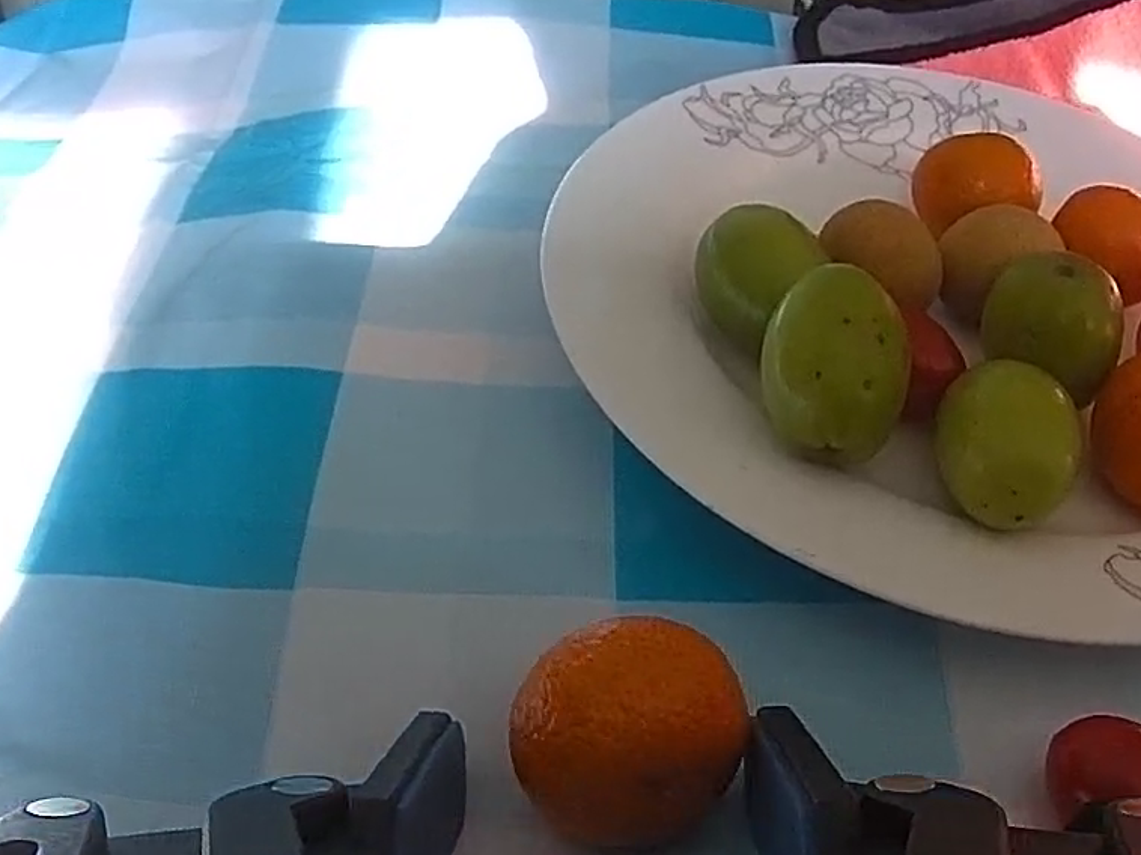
A mislabeled point sits on the loose orange located at x=626, y=729 although it was supposed to mark the tomato located at x=1116, y=757. Is the mistake an offset to the right or left? left
If the aim is to nudge the tomato located at x=1116, y=757 so it ends up nearer the loose orange located at x=626, y=729, should the gripper contact the tomato located at x=1116, y=757 on its right or left side from the camera's perspective? right
